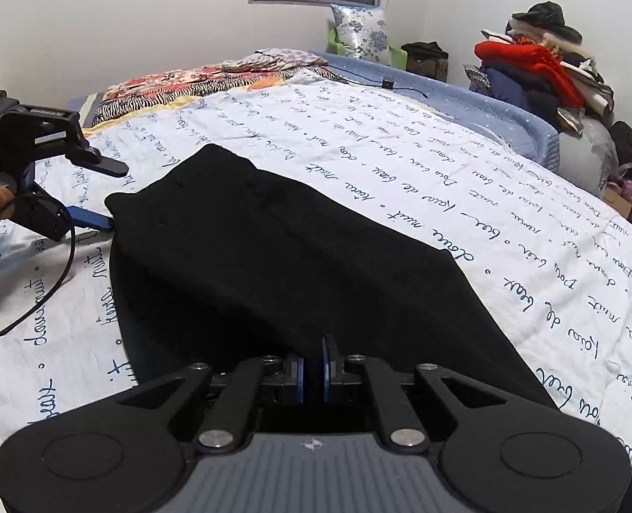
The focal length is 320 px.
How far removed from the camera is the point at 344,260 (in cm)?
23.2

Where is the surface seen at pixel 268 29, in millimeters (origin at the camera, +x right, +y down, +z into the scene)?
(-343, -1668, 1944)

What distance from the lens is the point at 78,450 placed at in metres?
0.042

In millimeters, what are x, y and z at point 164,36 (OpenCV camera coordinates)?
(-990, -1463, 1616)

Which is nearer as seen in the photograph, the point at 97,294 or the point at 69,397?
the point at 69,397

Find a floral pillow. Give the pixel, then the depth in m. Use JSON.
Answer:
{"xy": [360, 29], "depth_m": 1.988}

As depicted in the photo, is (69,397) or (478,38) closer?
(69,397)

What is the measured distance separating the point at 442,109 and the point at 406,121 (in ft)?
1.665

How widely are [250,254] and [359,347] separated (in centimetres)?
10.8

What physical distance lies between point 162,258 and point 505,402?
8.65 inches

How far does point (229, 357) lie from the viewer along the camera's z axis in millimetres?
177

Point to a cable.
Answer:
[61, 279]

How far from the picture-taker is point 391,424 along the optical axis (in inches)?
2.32

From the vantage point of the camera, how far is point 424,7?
231.6 centimetres

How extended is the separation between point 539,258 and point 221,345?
311mm

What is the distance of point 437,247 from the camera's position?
0.285m

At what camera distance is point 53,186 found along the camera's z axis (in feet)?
1.245

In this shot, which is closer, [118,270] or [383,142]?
[118,270]

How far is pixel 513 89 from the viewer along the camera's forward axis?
135.9 cm
